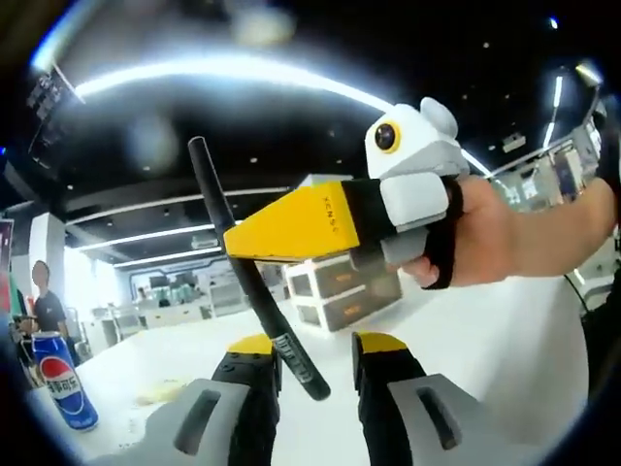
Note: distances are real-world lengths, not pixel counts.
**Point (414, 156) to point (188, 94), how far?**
Straight line: 246.9 centimeters.

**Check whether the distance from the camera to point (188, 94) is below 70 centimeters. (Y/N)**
N

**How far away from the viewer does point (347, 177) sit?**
It's about 423.3 centimeters away.

